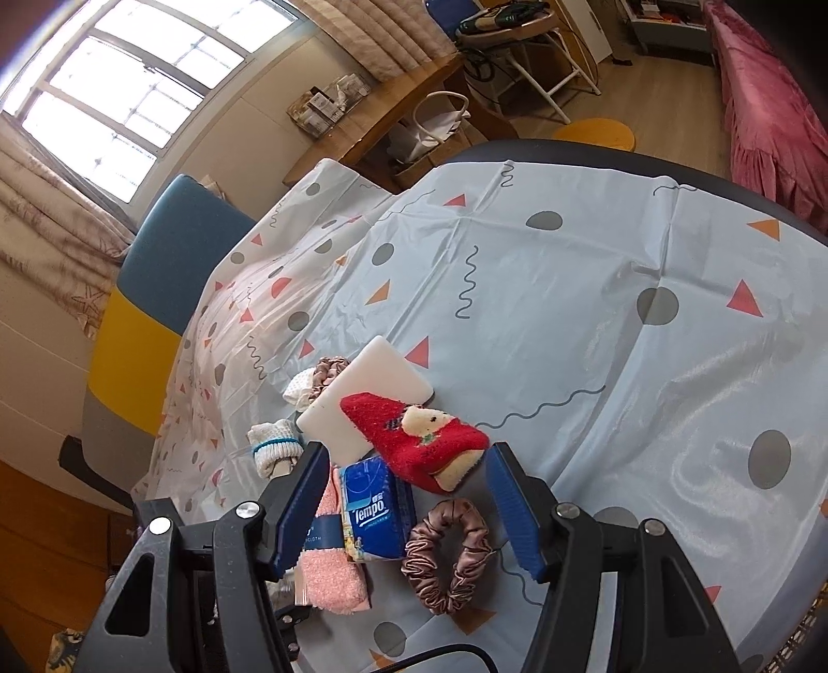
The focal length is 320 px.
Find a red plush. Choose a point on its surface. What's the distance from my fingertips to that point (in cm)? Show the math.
Where the fingertips would meet: pixel (409, 448), depth ≈ 12.9 cm
Red plush: pixel (427, 447), depth ≈ 17.5 cm
Forward = object depth - fingertip depth = 17.5 - 12.9 = 4.6 cm
Right of the fingertips ≈ 1.1 cm
Down from the fingertips ≈ 1.2 cm
Total distance = √(forward² + right² + down²) = √(4.6² + 1.1² + 1.2²) = 4.9 cm
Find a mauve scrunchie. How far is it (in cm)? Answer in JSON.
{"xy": [420, 564], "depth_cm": 15.8}
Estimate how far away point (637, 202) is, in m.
0.18
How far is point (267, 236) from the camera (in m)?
0.57
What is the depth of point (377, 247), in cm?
36.0
